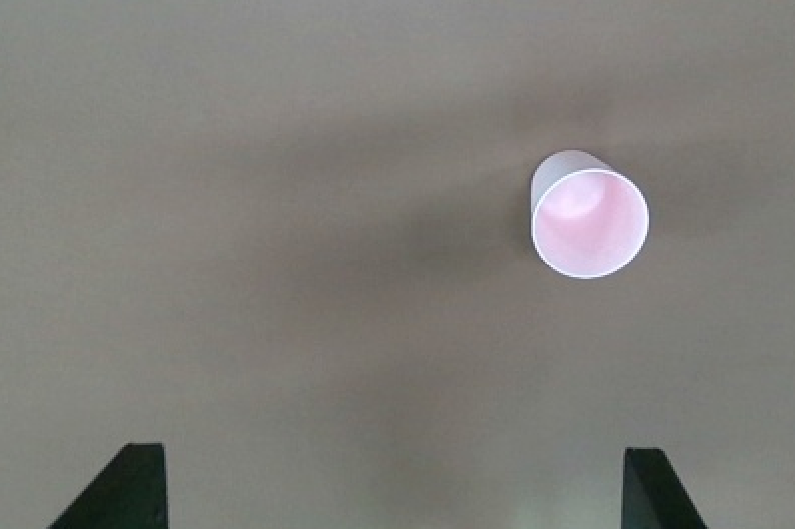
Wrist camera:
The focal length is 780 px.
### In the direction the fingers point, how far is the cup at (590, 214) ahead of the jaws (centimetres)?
39.9 centimeters

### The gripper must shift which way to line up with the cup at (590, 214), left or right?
right

